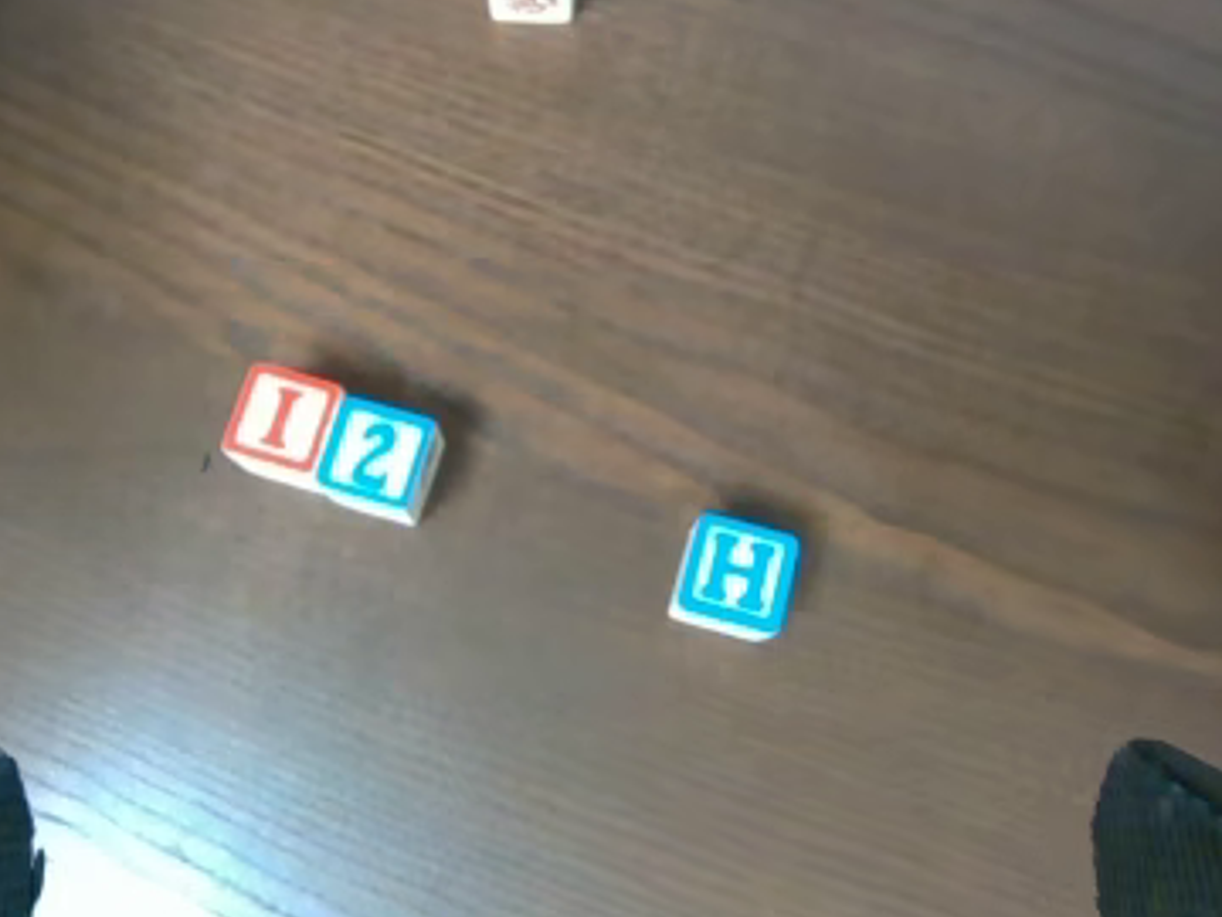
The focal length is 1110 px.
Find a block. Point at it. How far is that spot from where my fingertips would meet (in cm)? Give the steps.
Where the fingertips would meet: at (543, 834), depth: about 9.5 cm
Block: at (734, 589), depth: about 31.9 cm
Ahead = object depth - fingertip depth = 31.9 - 9.5 = 22.4 cm
Right of the fingertips: about 5.5 cm
Down from the fingertips: about 1.1 cm
Distance = sqrt(ahead^2 + right^2 + down^2) = sqrt(22.4^2 + 5.5^2 + 1.1^2) = 23.1 cm
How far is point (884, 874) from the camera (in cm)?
32.8
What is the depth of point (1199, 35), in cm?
39.3
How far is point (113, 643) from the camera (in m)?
0.35
